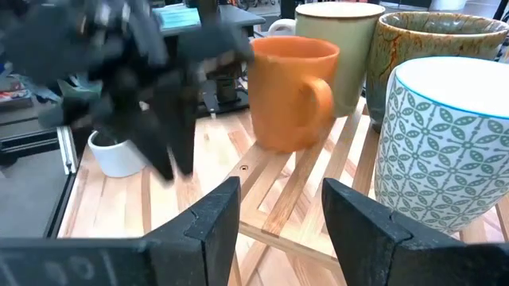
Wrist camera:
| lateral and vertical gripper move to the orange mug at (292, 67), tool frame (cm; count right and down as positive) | (1.5, -4.2) |
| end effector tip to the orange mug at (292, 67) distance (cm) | 12.3 |
